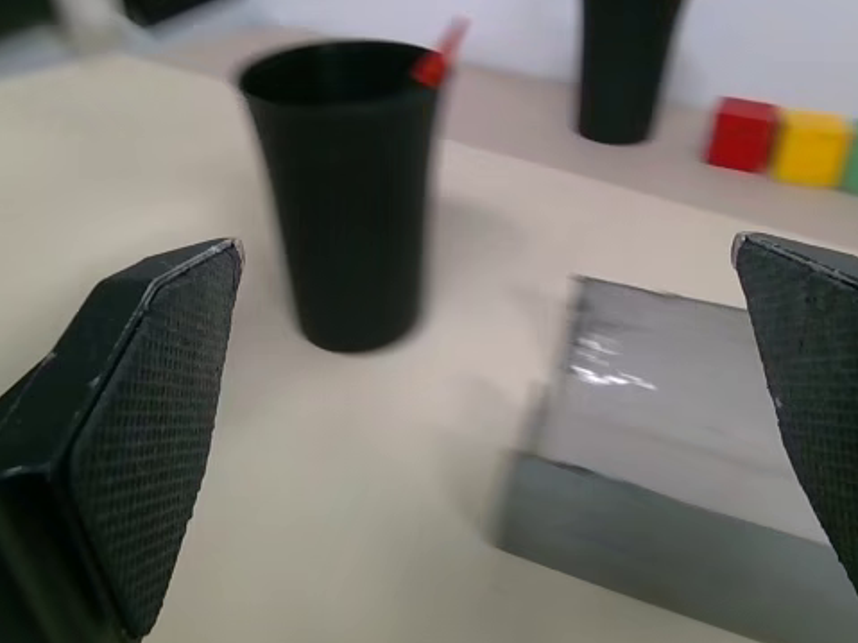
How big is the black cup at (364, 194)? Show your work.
True span ≈ 12.7 cm
Edge pixels: (327, 44), (401, 338)
Span in pixels = √((401 − 327)² + (338 − 44)²) = 303 px
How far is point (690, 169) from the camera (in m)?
0.482
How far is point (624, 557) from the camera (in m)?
0.198
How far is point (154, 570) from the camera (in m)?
0.069
